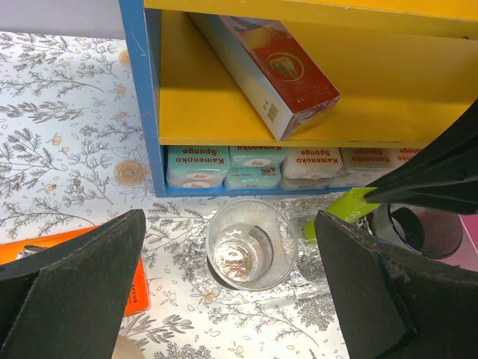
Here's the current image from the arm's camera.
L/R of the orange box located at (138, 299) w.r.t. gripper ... left
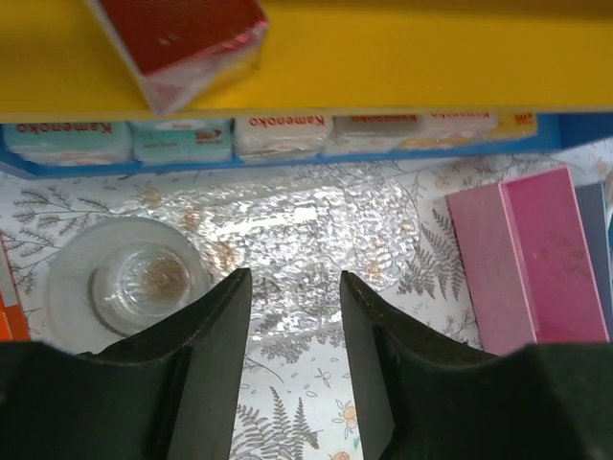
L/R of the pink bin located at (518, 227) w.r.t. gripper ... right
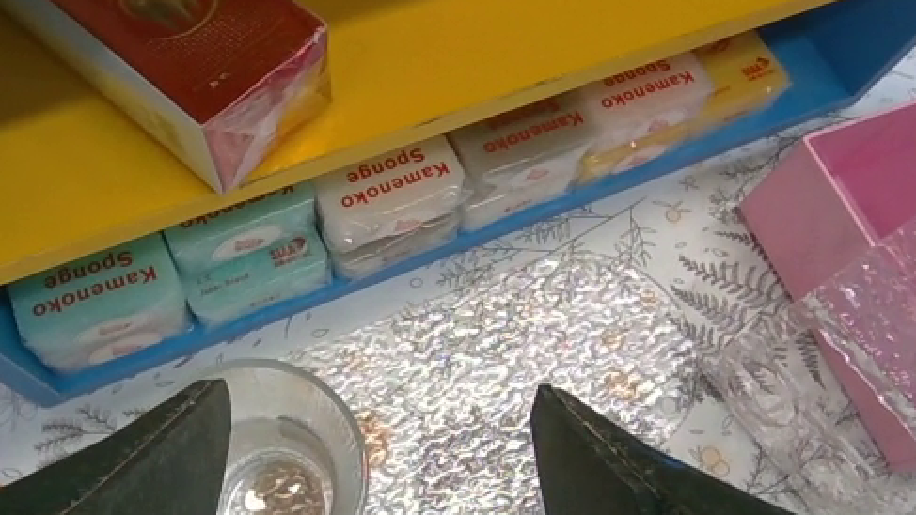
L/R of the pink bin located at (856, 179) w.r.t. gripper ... right
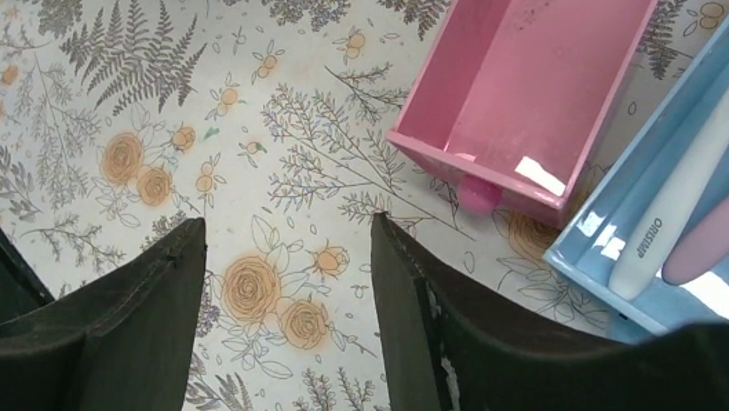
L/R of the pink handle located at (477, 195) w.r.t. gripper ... right
